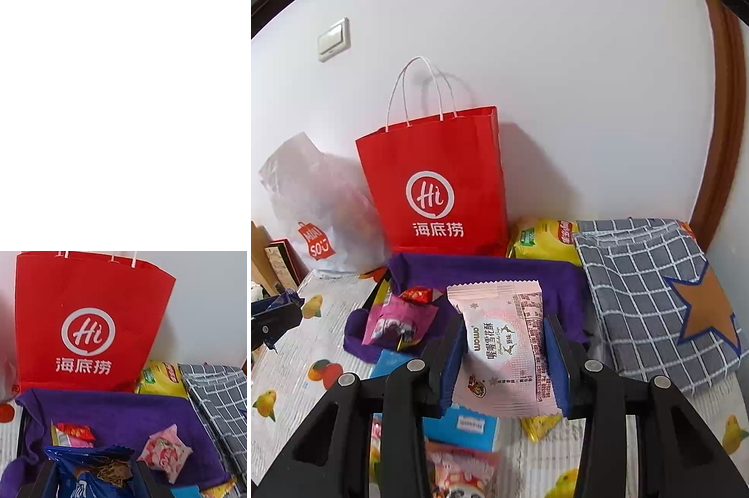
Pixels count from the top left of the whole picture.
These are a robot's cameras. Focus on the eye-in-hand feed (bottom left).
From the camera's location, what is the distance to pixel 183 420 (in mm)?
430

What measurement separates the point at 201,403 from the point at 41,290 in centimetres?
35.8

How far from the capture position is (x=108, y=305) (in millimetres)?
312

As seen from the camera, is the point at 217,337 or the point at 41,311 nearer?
the point at 41,311

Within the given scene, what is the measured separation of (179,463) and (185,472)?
29 mm

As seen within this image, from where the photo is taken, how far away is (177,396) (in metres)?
0.461

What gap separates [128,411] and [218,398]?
24.2cm

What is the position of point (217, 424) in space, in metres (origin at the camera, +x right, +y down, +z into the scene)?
(0.187, 0.091, 0.393)

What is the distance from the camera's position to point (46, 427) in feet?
1.120

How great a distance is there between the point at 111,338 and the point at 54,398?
0.486 ft

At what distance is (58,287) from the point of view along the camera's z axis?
0.275 metres

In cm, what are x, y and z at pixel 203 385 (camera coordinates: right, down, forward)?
(19.8, 2.1, 51.0)

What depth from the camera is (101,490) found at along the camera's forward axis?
0.324 feet

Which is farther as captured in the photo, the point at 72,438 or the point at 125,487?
the point at 72,438

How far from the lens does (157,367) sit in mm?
504

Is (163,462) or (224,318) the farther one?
(224,318)

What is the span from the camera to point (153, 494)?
80 millimetres
